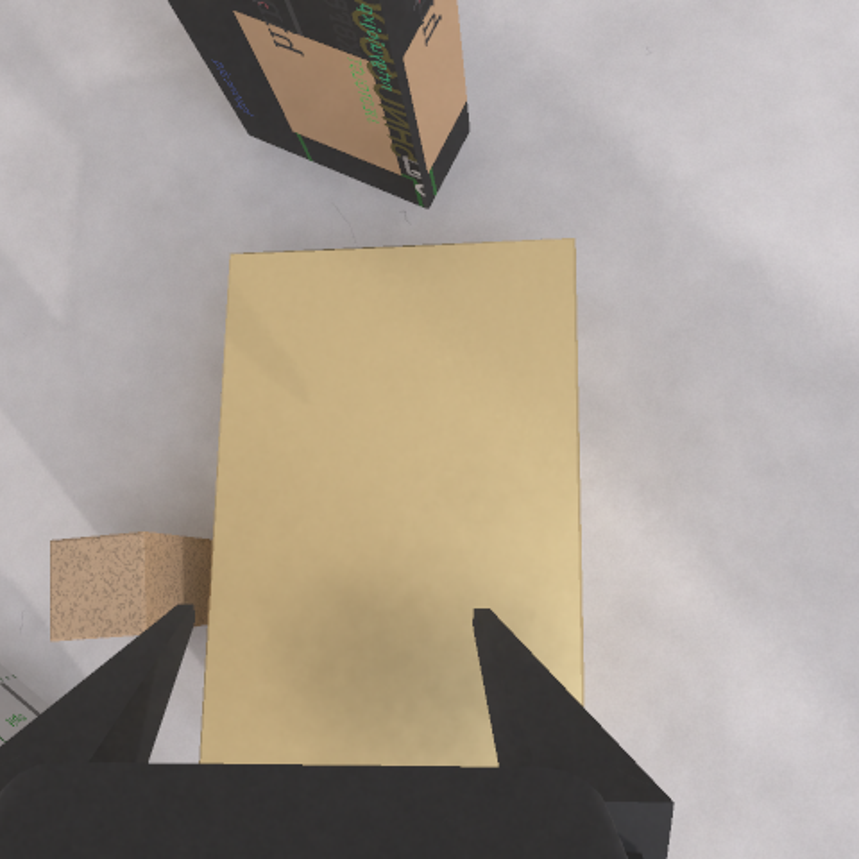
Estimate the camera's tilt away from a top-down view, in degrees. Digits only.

12

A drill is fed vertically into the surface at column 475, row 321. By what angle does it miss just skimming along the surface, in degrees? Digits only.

90

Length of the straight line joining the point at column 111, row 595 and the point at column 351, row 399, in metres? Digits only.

0.084

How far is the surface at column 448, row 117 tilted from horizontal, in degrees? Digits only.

90

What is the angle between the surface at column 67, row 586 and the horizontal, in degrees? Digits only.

0

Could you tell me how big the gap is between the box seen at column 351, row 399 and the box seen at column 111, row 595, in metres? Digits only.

0.010

